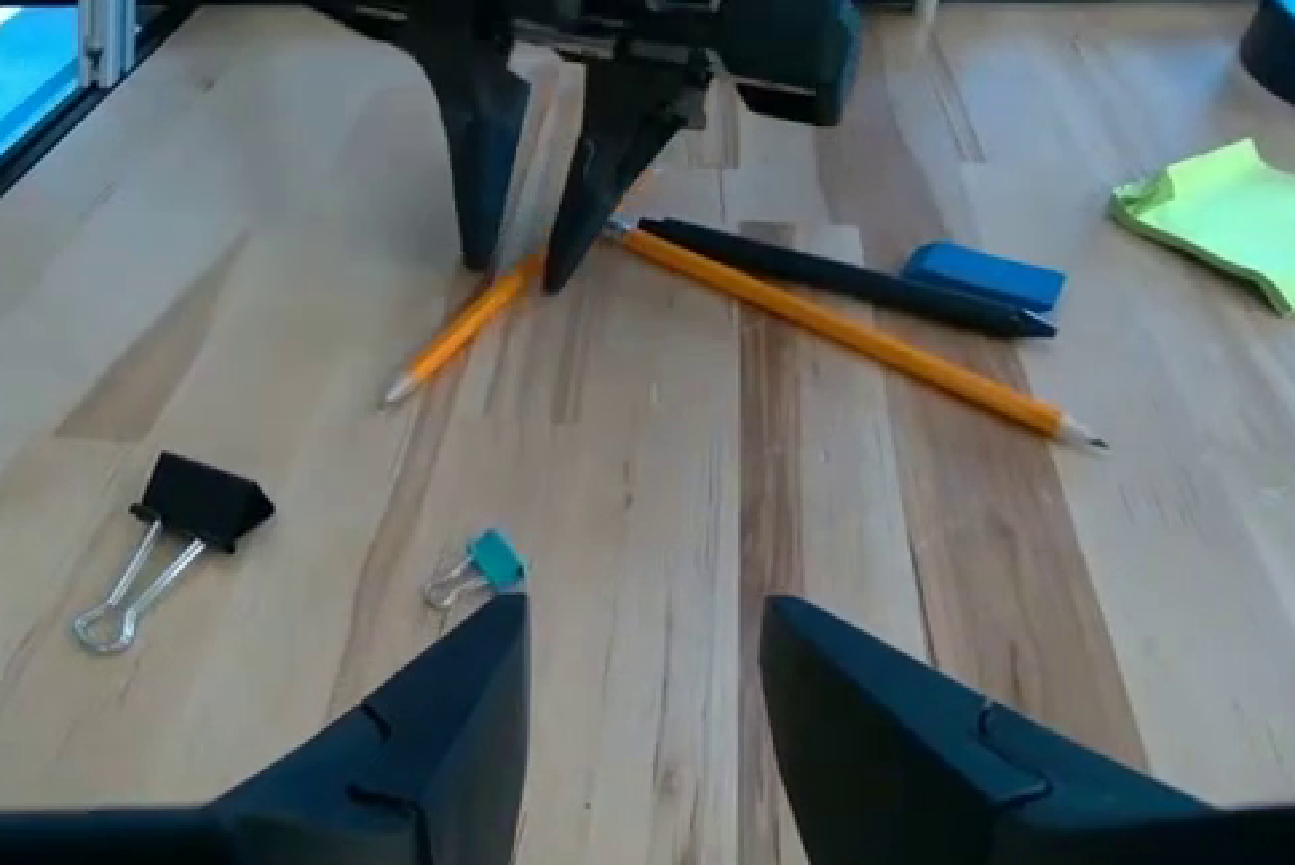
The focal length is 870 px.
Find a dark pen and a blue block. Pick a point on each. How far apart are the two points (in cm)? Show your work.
Dark pen: at (854, 274), depth ≈ 29.5 cm
Blue block: at (983, 274), depth ≈ 29.2 cm
Offset across the image ≈ 4.3 cm
Depth offset = 29.5 − 29.2 = 0.3 cm
Distance = √(offset across the image² + depth offset²) = √(4.3² + 0.3²) = 4.3 cm
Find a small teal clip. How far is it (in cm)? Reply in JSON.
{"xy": [493, 563], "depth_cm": 22.7}
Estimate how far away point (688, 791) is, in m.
0.187
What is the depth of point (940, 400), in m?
0.263
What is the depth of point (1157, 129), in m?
0.365
